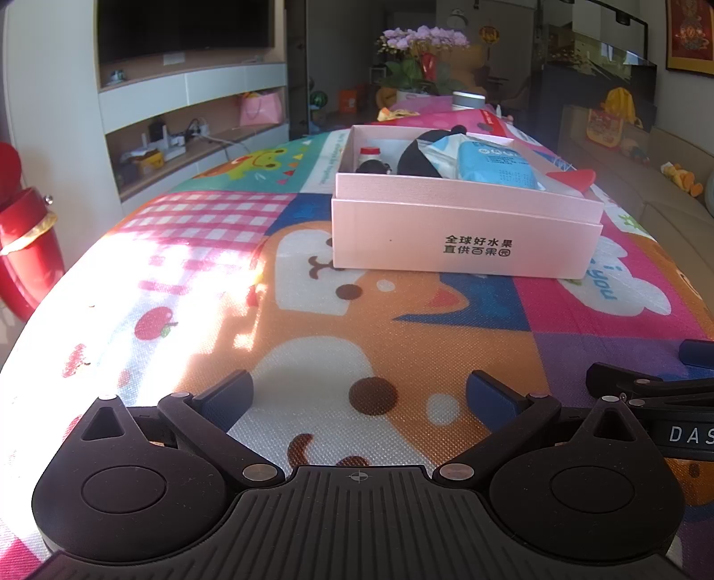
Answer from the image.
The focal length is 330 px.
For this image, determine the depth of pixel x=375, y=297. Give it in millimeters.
Looks like 210 mm.

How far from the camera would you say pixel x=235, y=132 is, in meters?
I'd estimate 2.076 m.

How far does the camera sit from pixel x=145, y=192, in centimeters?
133.0 cm from the camera.

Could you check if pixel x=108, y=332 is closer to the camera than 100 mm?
nope

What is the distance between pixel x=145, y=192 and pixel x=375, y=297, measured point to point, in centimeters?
160.4 cm

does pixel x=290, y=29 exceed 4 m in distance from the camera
nope

